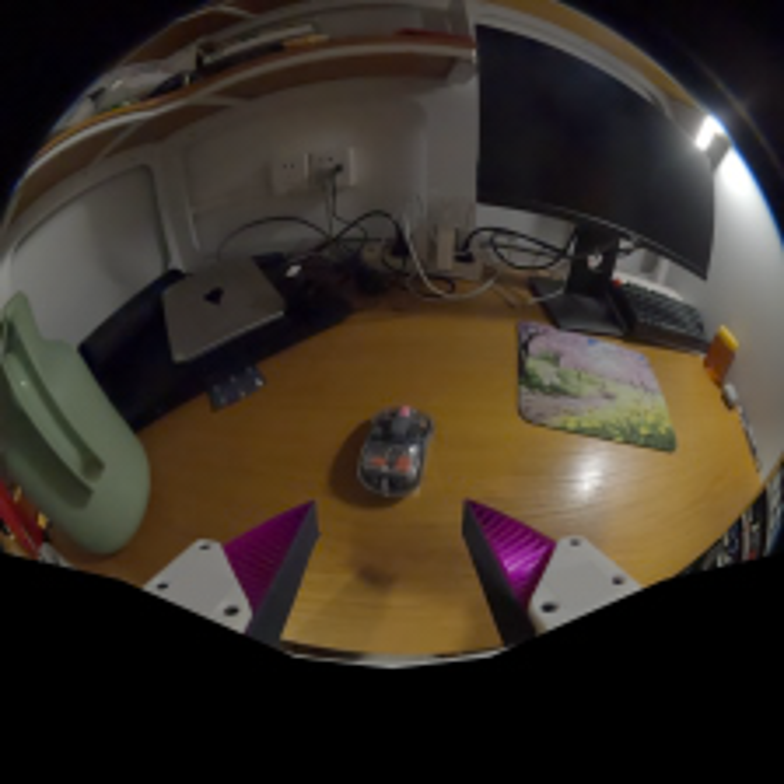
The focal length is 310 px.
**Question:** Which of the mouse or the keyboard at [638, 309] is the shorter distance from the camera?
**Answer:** The mouse is nearer.

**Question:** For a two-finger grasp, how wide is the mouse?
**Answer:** I'd say 52 mm.

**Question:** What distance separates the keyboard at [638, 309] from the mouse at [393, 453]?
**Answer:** They're about 522 mm apart.

